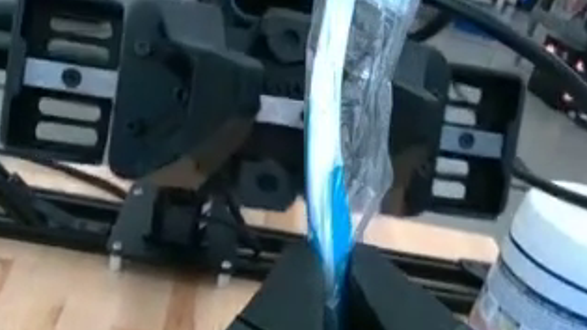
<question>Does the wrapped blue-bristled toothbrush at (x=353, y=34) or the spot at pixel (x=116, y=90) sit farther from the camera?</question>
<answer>The spot at pixel (x=116, y=90).</answer>
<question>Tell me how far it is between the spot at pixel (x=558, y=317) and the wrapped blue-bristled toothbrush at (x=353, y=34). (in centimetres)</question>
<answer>36.4cm.</answer>
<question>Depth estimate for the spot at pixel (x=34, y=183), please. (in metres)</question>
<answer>0.671m.</answer>
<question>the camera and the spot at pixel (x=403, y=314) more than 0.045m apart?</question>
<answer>Yes.</answer>
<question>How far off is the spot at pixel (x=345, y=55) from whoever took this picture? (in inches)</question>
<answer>4.3in.</answer>
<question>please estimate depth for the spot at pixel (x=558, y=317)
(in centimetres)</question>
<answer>40.9cm.</answer>
